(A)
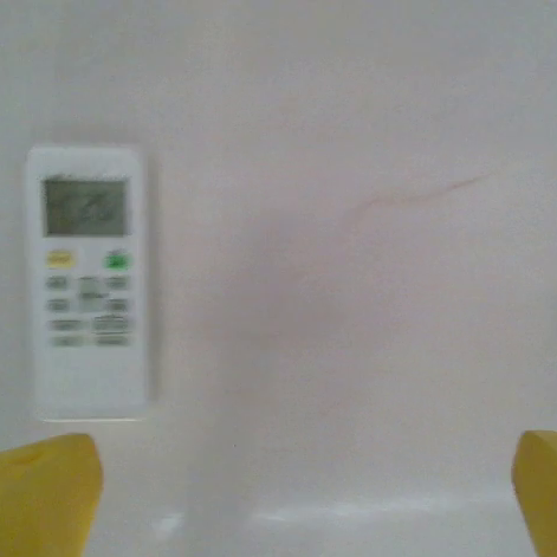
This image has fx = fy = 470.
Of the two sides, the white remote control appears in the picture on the left.
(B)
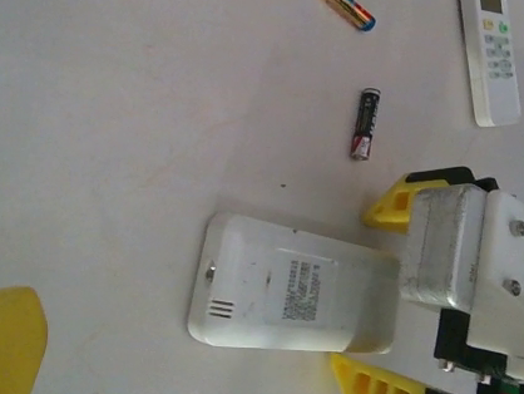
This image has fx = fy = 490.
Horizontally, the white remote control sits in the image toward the right.
